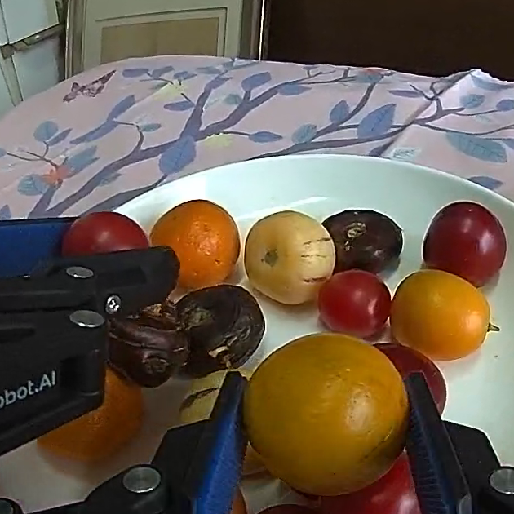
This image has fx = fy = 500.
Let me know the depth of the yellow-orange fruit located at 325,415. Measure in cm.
10.0
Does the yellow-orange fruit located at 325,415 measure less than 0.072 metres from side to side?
yes
